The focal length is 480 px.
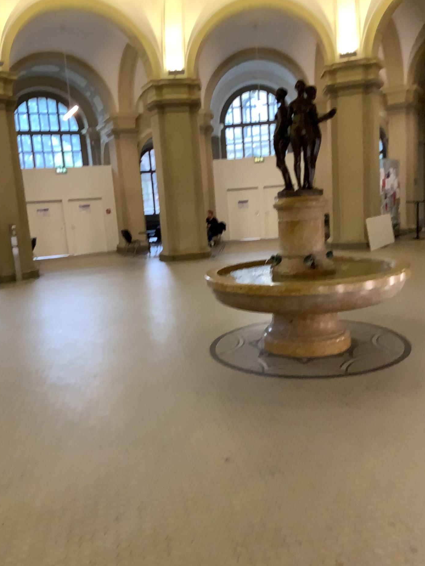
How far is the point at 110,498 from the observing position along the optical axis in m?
2.54

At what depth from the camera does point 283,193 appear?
15.2 ft

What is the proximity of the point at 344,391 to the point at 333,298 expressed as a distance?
74 centimetres

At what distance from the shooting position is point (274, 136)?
15.5 feet

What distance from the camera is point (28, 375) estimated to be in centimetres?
449

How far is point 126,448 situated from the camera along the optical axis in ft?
10.0

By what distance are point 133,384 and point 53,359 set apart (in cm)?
120

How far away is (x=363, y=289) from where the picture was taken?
3938mm

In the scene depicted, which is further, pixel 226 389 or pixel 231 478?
pixel 226 389

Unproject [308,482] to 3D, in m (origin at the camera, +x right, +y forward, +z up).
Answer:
(0.51, 2.56, -1.06)

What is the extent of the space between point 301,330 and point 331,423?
150cm

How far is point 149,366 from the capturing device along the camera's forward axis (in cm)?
460

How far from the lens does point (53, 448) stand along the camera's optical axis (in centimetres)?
311

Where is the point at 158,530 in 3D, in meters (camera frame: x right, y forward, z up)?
(-0.25, 2.27, -1.16)

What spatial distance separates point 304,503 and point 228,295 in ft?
7.10

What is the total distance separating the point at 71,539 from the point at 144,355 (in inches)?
108

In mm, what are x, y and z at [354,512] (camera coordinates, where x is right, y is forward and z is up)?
(673, 2307, -1092)

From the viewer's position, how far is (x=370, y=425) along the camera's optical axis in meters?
3.13

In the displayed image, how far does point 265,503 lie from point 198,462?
54 cm
